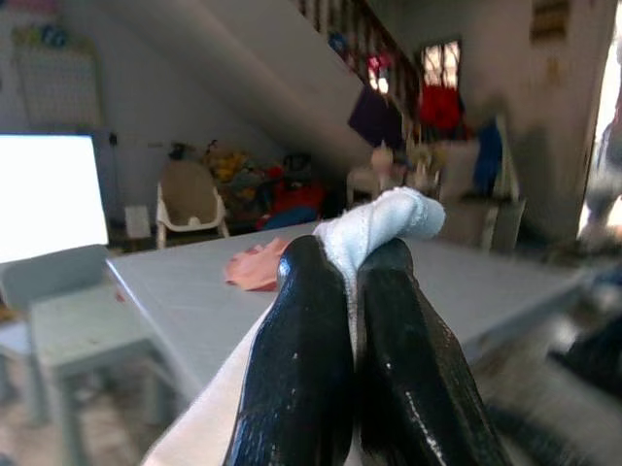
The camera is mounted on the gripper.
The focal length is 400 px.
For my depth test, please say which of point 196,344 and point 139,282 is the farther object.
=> Point 139,282 is farther.
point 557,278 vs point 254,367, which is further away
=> I think point 557,278.
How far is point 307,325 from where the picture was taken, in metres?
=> The depth is 0.063 metres.
